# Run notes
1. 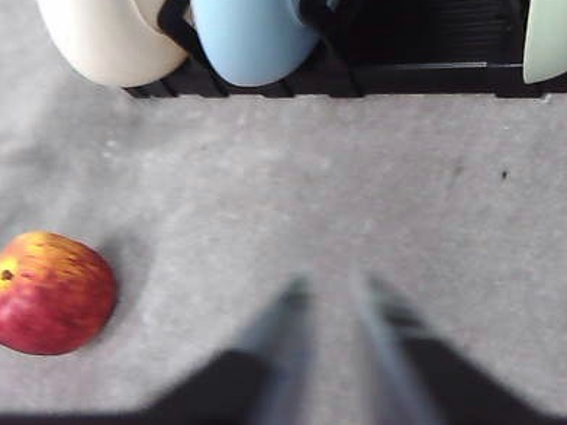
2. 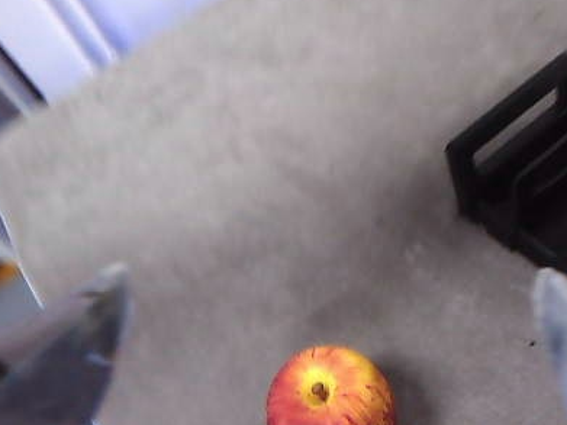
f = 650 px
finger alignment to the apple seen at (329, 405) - Left: 0.1 in and down: 7.0 in
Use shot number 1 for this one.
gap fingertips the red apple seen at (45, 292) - 11.6 in
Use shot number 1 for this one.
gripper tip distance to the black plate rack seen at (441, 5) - 11.3 in
